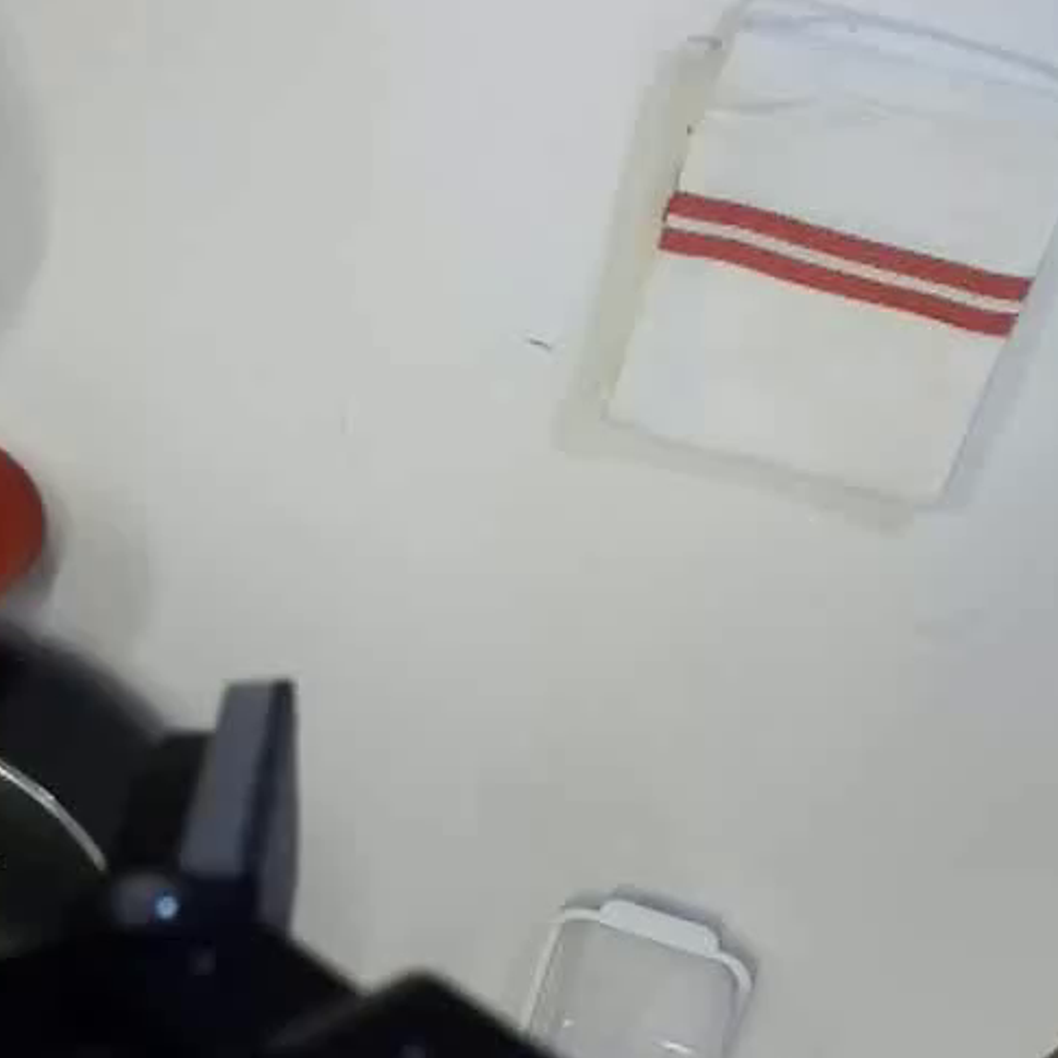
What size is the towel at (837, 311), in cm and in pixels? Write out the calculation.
Real span ≈ 18.3 cm
Opposite edges: (786, 470), (929, 33)
Span in pixels = √((929 − 786)² + (470 − 33)²) = 460 px
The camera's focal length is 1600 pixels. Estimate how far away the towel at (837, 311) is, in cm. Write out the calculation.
Distance = focal length × real span ÷ span in pixels = 1600 × 18.3 ÷ 460 = 63.7 cm
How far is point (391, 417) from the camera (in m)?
0.72
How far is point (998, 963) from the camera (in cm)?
76.7
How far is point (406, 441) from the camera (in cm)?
72.7
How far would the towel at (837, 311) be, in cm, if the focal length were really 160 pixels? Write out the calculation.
Distance = focal length × real span ÷ span in pixels = 160 × 18.3 ÷ 460 = 6.4 cm
